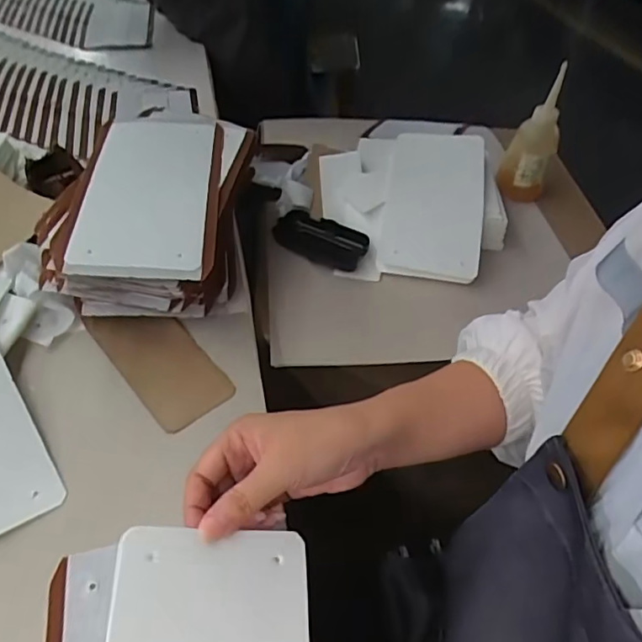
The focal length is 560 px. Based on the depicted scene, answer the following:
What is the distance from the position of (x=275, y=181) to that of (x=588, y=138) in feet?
1.468

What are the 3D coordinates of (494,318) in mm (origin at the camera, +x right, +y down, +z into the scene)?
(141, -2, 455)

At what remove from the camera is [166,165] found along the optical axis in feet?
2.173

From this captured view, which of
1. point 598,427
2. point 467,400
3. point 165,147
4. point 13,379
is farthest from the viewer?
point 165,147

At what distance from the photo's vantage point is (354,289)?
63.0 cm

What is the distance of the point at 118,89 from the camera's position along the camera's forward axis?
0.837 metres

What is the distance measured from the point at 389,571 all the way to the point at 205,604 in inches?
10.65

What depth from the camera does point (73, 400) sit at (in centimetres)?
46.6

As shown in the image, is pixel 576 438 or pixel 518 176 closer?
pixel 576 438

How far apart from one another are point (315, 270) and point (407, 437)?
294 mm

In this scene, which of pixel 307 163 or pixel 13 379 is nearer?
pixel 13 379

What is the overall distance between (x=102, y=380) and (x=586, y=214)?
0.731 metres

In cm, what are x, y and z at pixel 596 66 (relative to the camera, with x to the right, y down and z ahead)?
(36.8, -34.1, 74.9)

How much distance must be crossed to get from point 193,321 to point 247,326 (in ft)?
0.171

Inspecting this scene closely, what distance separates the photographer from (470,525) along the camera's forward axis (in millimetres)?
338

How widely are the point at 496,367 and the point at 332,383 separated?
0.592ft

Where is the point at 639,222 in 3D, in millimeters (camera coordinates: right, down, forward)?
(159, -49, 279)

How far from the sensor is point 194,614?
30.8 cm

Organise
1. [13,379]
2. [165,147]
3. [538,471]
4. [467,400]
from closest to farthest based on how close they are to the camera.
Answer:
[538,471], [467,400], [13,379], [165,147]

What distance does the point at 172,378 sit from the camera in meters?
0.489

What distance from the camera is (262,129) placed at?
0.915 meters

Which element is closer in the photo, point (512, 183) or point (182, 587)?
point (182, 587)

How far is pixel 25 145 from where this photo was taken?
71.8cm
